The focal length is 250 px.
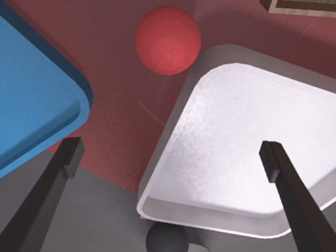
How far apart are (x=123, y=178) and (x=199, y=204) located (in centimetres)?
10.1

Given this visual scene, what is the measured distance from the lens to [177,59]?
138 mm

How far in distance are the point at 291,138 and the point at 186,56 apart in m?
0.147

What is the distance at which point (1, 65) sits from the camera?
181mm

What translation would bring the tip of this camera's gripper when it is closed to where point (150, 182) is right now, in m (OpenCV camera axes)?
(-0.018, 0.046, 0.136)

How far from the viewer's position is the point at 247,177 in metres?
0.270

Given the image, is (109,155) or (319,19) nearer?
(319,19)

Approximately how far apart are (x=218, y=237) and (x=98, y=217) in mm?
181

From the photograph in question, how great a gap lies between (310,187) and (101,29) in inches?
10.76

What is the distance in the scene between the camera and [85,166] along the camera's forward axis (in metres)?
0.264

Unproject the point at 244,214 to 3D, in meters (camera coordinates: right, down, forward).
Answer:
(0.100, 0.115, 0.324)

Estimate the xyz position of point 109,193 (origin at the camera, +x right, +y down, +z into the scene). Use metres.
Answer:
(-0.071, 0.082, 0.300)

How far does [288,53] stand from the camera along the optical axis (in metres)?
0.177

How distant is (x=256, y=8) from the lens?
157 mm

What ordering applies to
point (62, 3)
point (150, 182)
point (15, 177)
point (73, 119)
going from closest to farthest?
point (62, 3), point (73, 119), point (150, 182), point (15, 177)

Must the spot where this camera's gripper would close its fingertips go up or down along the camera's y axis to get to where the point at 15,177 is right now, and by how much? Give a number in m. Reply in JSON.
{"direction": "down", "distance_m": 0.050}

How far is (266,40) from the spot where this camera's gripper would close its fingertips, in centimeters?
11.7

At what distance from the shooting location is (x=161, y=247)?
11.63 inches

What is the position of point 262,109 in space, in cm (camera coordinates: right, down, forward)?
(7.9, -1.4, 20.7)

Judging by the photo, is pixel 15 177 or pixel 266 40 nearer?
pixel 266 40

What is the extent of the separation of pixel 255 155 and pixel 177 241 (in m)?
0.144

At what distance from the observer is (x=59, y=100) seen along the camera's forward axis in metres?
0.202

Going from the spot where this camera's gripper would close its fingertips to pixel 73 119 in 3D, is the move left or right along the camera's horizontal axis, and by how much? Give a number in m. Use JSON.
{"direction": "left", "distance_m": 0.080}

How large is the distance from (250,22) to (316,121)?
0.367ft

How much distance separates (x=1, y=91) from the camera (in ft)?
0.645

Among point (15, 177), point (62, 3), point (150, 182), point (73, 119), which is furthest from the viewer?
point (15, 177)

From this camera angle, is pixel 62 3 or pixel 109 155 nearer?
pixel 62 3
